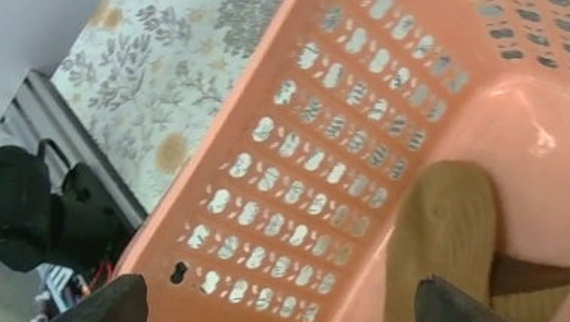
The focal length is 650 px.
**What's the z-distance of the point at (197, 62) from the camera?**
62.2 centimetres

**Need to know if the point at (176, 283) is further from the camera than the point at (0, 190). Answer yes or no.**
no

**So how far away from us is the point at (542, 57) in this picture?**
38.1 centimetres

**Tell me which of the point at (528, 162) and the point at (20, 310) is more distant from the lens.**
the point at (20, 310)

